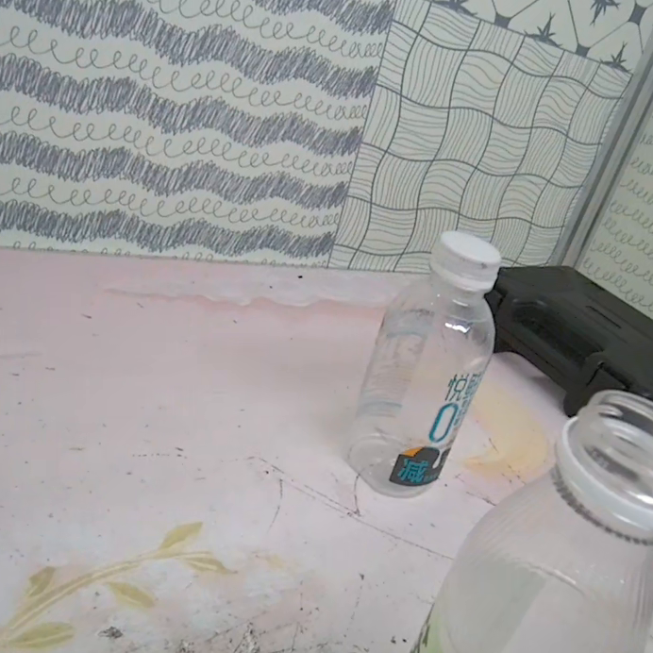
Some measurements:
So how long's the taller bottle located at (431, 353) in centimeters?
about 17.0 centimetres
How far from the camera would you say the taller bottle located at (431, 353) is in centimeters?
about 39.1 centimetres
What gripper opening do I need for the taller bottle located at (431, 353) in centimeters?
about 7.0 centimetres
